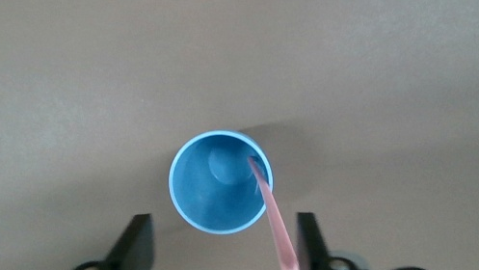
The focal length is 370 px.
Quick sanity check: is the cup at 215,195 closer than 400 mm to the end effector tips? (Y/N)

Y.

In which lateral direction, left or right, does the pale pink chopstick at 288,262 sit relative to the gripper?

right

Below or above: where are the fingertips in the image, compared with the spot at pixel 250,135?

Below.

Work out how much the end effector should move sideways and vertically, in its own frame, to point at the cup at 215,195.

Left: 19 mm; down: 57 mm.

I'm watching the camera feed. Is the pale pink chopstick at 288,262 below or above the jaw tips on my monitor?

Below.

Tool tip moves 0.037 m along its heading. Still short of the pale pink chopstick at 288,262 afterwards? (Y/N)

N.

